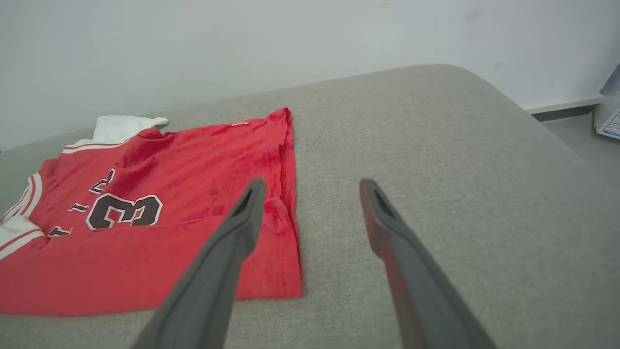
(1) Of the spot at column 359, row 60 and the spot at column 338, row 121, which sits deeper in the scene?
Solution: The spot at column 359, row 60
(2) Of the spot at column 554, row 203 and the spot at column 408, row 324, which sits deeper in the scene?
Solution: The spot at column 554, row 203
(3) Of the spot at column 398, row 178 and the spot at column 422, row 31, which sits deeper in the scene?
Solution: The spot at column 422, row 31
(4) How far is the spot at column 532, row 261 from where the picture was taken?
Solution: Roughly 17.9 cm
